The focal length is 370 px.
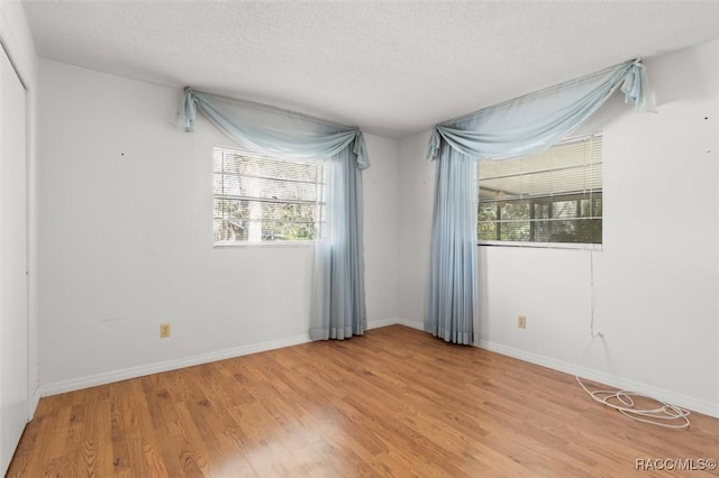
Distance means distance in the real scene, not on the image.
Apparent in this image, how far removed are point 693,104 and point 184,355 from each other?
14.0ft

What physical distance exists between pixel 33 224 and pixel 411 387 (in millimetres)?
2811

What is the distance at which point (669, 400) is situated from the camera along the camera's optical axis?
2.53m

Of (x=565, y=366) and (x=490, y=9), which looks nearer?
(x=490, y=9)

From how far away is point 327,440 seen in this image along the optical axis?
6.78 ft

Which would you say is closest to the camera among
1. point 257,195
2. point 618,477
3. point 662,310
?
point 618,477

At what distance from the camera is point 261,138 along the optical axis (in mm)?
3488

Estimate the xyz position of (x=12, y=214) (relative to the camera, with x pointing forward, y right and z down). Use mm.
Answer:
(1915, -1807, -126)

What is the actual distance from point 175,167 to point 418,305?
3027 millimetres

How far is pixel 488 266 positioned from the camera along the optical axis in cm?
372

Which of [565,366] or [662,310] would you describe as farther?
[565,366]

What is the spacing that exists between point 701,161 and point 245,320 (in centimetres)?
374

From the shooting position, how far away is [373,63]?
267cm

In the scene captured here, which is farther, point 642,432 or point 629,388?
point 629,388

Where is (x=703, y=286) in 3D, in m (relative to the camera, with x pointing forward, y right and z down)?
(2.40, 2.25, 0.31)

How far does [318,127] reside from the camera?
155 inches

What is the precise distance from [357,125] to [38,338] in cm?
340

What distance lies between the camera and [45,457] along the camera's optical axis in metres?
1.90

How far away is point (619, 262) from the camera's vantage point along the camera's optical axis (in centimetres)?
278

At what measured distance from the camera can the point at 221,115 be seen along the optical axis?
3266 millimetres

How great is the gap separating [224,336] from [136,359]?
0.70 meters

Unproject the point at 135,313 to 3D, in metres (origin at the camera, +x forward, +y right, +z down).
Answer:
(2.94, -1.79, 0.60)

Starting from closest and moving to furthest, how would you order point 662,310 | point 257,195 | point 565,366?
1. point 662,310
2. point 565,366
3. point 257,195
